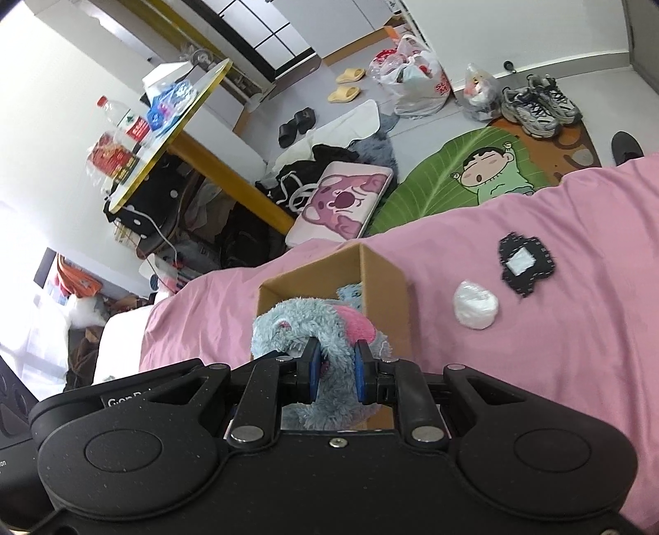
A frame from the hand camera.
proximity winner the spot at pixel (278,35) vs the spot at pixel (469,36): The spot at pixel (469,36).
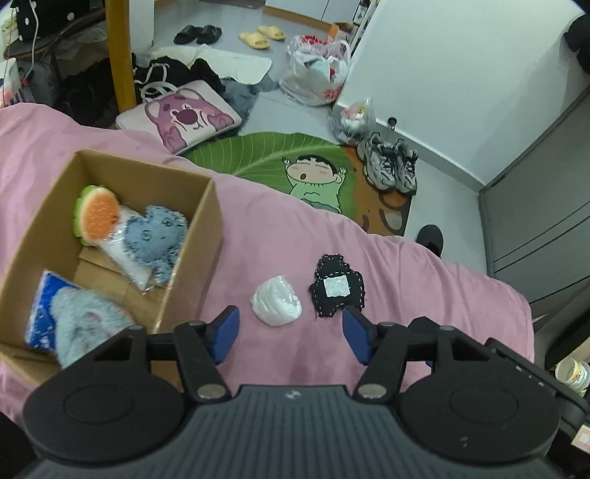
proximity winner the spot at pixel (235,190) vs the spot at pixel (270,110): The spot at pixel (235,190).
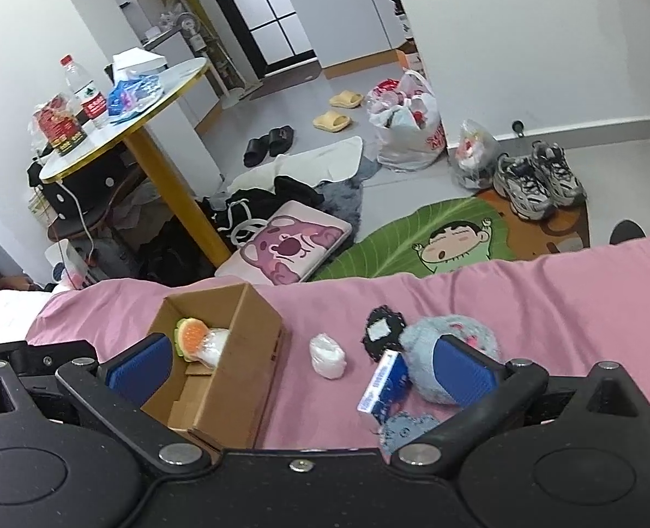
proximity winner the spot at pixel (236,322) vs the spot at pixel (12,471): The spot at pixel (12,471).
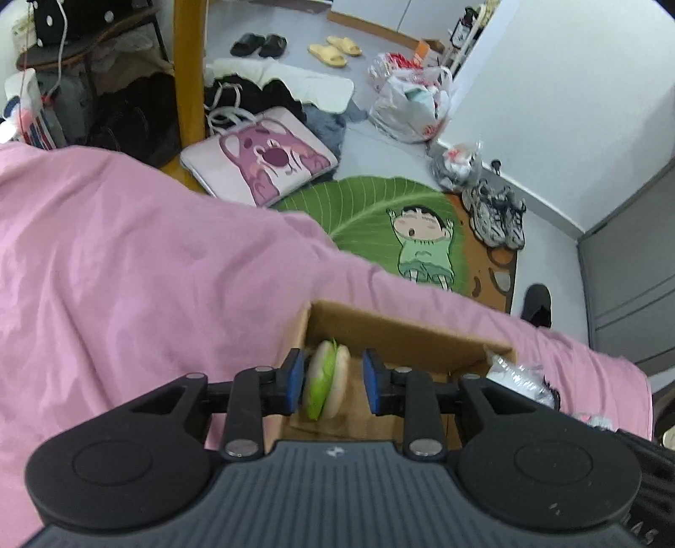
proximity winner the spot at pixel (366,137) vs the spot at pixel (392,42): The spot at pixel (366,137).
